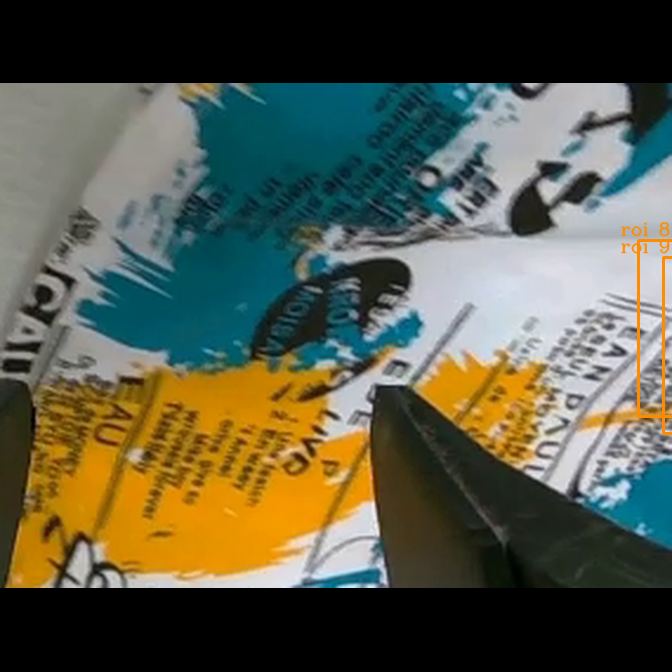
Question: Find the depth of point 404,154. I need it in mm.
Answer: 191 mm.

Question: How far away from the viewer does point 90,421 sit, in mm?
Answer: 231 mm.

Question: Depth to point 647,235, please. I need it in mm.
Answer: 228 mm.

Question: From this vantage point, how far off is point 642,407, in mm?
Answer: 269 mm.

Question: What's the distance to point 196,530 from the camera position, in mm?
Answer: 263 mm.

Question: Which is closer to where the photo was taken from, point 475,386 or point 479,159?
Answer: Point 479,159.

